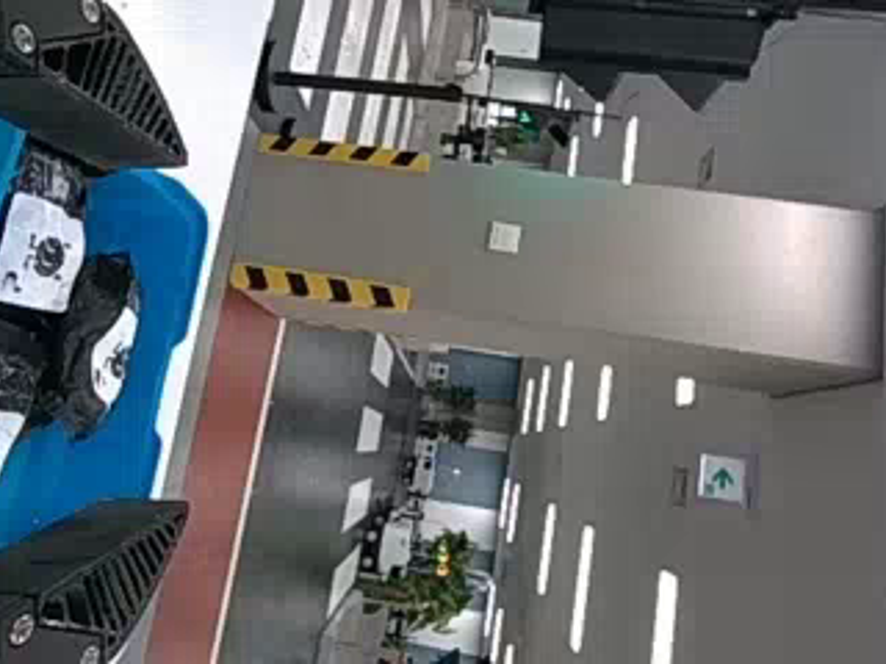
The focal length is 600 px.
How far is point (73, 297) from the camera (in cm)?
40.4
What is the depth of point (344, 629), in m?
7.821
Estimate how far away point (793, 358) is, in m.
2.375
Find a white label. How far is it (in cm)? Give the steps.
Pixel: (42, 242)
Edge pixels: (26, 306), (54, 204)
Span in the image = sqrt((54 - 26)^2 + (306 - 204)^2) = 106 px
Actual span: about 6.5 cm
Depth = focal length * actual span / span in the image = 600 * 6.5 / 106 = 36.8 cm
